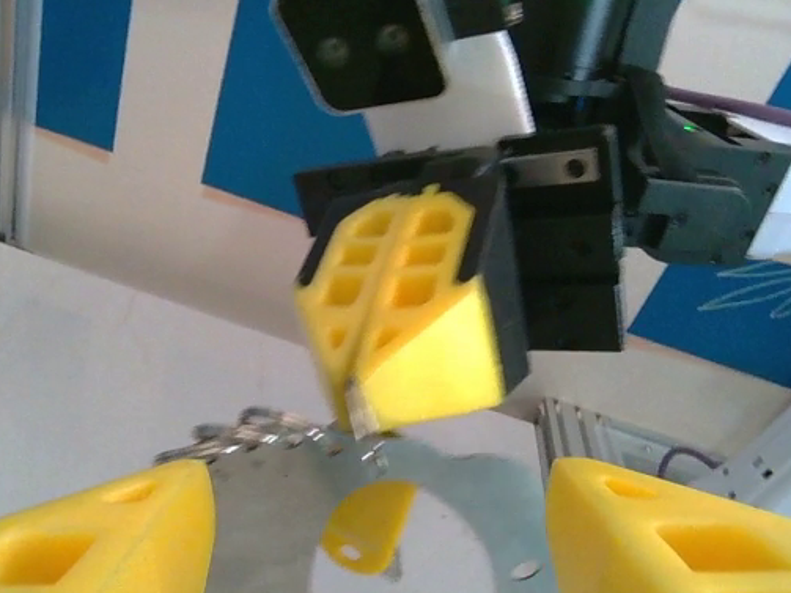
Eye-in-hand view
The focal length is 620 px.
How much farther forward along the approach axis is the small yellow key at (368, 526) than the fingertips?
About 3.1 cm along the axis.
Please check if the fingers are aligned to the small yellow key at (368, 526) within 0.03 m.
No.
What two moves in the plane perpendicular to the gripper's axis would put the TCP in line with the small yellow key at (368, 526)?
It's 0.2 cm to the left and 4.3 cm down.
